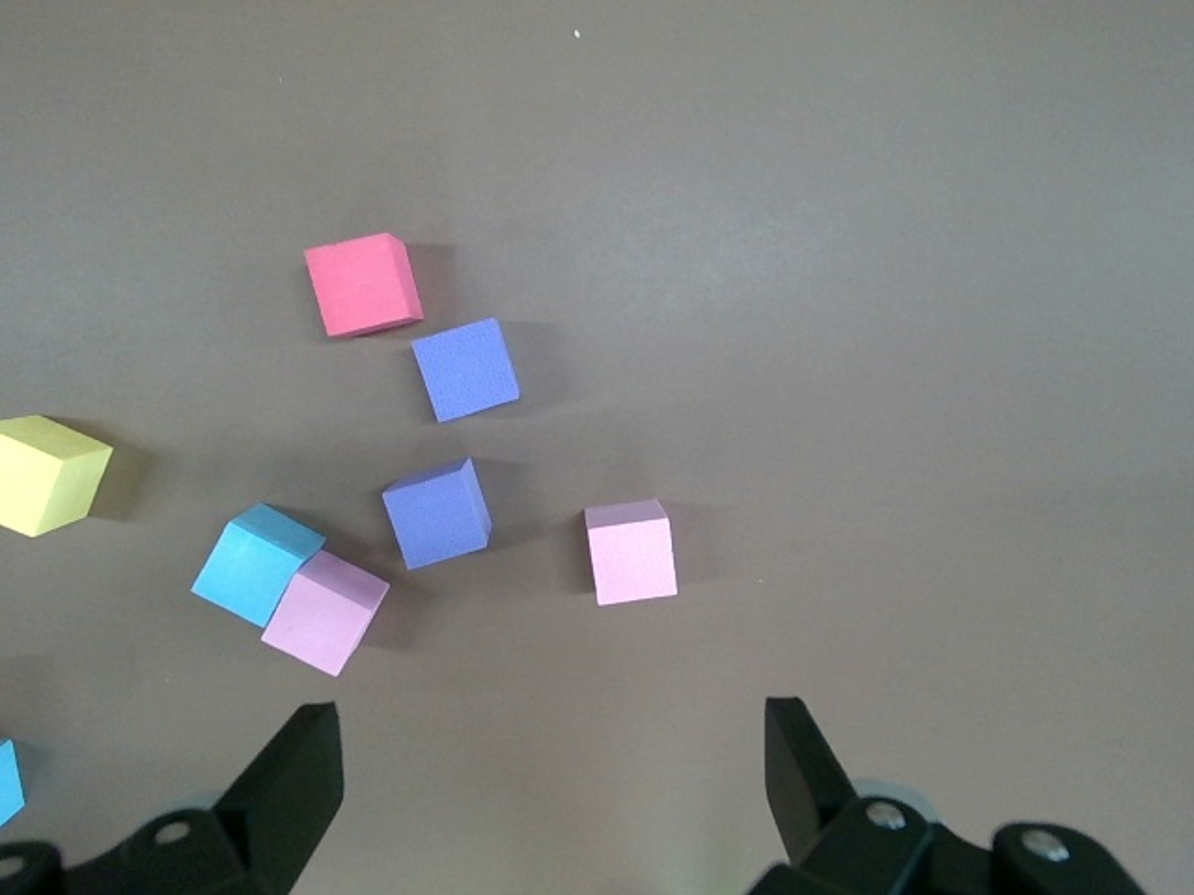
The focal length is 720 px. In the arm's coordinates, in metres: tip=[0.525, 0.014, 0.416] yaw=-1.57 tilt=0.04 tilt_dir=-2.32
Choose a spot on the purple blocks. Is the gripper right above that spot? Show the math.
Purple blocks: pixel (467, 370)
Spot straight below the gripper: (566, 448)
Offset right in the image: about -0.068 m
Offset up in the image: about 0.066 m
Image right, in the arm's axes = (cos(yaw), sin(yaw)) = (cos(-1.57), sin(-1.57)) = (0.001, -1.000)
Image up, in the arm's axes = (-sin(yaw), cos(yaw)) = (1.000, 0.001)
Move = offset right * image right + offset up * image up = -0.068 * (0.001, -1.000) + 0.066 * (1.000, 0.001) = (0.066, 0.068) m
New position = tip + move = (0.525, 0.014) + (0.066, 0.068) = (0.591, 0.082) m
Length of the move = sqrt(0.066^2 + 0.068^2) = 0.095 m
Lined up (within 0.02 m)? 0.095 >= 0.02, so no
